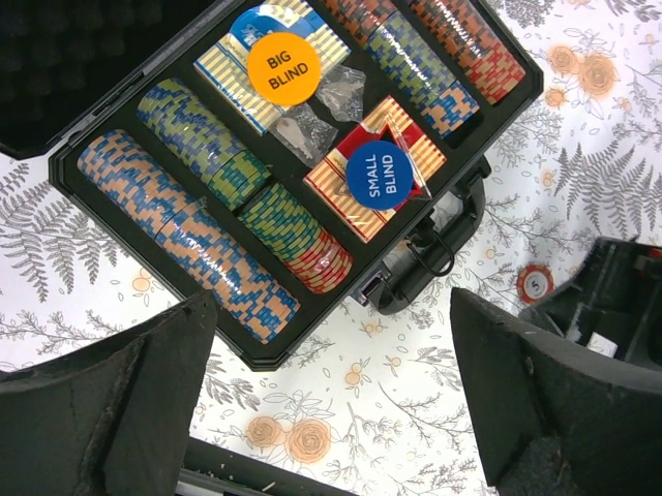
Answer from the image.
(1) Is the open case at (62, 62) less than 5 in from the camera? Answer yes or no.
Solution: no
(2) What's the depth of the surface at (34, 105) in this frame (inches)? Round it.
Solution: 10 in
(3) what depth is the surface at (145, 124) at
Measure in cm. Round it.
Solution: 27 cm
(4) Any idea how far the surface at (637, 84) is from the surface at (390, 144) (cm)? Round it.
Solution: 32 cm
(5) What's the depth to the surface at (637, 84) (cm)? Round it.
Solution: 42 cm
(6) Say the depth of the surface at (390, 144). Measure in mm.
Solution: 284 mm
